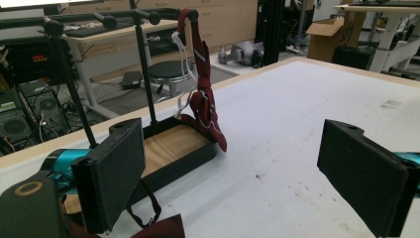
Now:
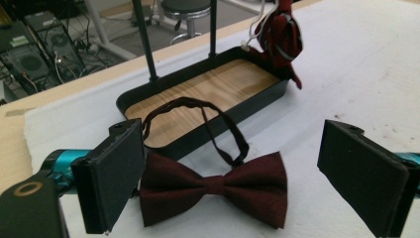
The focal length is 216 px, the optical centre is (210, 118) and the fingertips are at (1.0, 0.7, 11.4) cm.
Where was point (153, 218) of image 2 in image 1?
out of view
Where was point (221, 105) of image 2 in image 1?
[151, 169]
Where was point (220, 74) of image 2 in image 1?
[160, 139]
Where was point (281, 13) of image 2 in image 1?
[200, 89]
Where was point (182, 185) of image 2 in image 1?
out of view
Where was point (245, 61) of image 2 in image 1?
[186, 127]
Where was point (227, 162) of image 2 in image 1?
[139, 225]
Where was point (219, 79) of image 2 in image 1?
[158, 144]
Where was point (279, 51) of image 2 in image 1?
[199, 120]
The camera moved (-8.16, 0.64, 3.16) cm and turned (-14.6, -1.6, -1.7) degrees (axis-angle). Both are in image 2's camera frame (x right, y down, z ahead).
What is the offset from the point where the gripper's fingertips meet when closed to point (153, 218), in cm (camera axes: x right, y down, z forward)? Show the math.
Match in image 1: out of view, so can't triangulate
Depth ≈ 17.0 cm
Right of the camera = (x − centre x) × depth / focal length = (153 − 210) × 17.0 / 216 = -4.5 cm
Down from the camera = (y − centre y) × depth / focal length = (218 − 118) × 17.0 / 216 = 7.9 cm
From the fingertips = (right, down, depth) − fingertips = (-4.5, 7.9, 17.0) − (1.0, 0.7, 11.4) = (-5.5, 7.2, 5.6) cm
Between the fingers? no
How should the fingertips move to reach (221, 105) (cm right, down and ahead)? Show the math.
Match in image 1: (151, 169)
Lens distortion: small
Without the rotation = (151, 169) rotated by (14.6, 1.6, 1.7) degrees = (158, 111)
Shift in x = 158 − 221 = -63 px
Pixels from centre = 158 − 210 = -52 px
Depth = (focal length × move right − pixels from centre × move ahead) / shift = (216 × (-8.16) − (-52) × 3.16) / (-63) = (-1762.56 − (-164.32)) / (-63) = -1598.24 / (-63) = 25.4 cm
Right of the camera = (x − centre x) × depth / focal length = (221 − 210) × 25.4 / 216 = 1.3 cm
Down from the camera = (y − centre y) × depth / focal length = (105 − 118) × 25.4 / 216 = -1.5 cm
From the fingertips = (right, down, depth) − fingertips = (1.3, -1.5, 25.4) − (1.0, 0.7, 11.4) = (0.3, -2.2, 14.0) cm
Between the fingers? no
